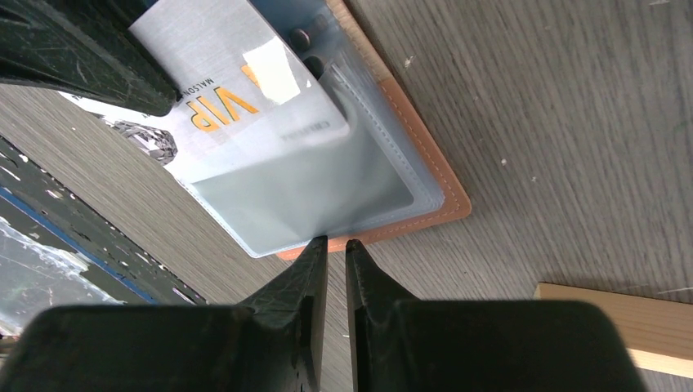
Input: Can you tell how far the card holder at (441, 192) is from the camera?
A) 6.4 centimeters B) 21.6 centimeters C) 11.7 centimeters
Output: C
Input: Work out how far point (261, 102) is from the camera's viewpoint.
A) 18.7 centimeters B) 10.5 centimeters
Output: B
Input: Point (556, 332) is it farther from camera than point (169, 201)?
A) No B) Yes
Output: A
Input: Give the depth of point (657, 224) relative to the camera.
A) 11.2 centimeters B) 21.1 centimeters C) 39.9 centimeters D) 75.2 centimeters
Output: A
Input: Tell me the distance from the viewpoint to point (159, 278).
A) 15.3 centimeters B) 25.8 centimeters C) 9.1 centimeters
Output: B
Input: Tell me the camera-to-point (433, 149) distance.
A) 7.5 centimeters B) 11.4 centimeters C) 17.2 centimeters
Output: B
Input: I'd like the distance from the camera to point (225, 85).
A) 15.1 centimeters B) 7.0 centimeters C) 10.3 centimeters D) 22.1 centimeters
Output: C
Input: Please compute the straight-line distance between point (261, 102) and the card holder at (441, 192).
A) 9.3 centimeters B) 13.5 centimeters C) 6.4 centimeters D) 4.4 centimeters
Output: C
